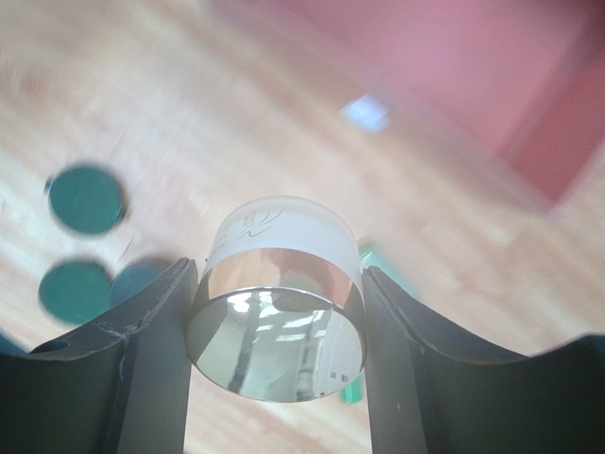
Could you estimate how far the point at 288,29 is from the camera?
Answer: 28.4 centimetres
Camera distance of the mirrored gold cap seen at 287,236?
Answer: 11.8 centimetres
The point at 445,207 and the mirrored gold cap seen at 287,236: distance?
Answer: 22.9 centimetres
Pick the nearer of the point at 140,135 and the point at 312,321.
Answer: The point at 312,321
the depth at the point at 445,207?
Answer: 31.6 centimetres
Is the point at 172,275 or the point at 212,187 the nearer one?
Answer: The point at 172,275
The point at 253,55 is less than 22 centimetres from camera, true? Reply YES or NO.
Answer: NO
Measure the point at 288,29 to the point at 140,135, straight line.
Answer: 12.8 centimetres
